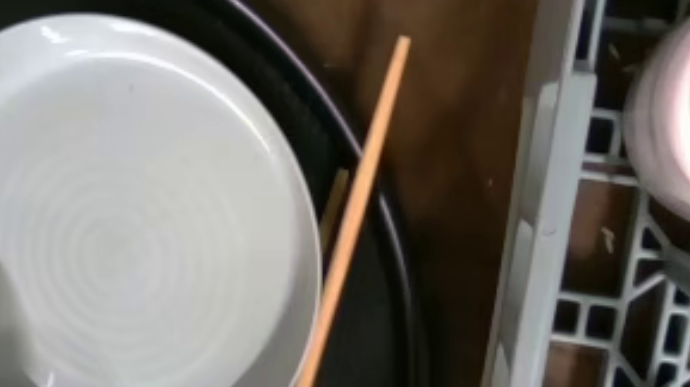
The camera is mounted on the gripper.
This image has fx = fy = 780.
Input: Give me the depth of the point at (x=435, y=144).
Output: Roughly 30.4 cm.
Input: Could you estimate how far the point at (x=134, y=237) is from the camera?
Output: Roughly 32.4 cm.
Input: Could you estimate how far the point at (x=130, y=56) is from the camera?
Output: Roughly 31.1 cm.
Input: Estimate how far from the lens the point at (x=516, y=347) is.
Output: Roughly 20.2 cm.
